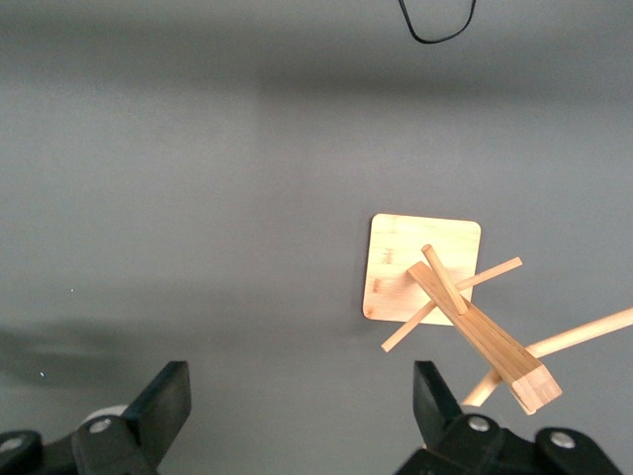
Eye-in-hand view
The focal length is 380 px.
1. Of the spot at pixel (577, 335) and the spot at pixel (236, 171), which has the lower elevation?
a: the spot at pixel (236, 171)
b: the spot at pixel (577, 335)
a
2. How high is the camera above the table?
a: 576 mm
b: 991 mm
a
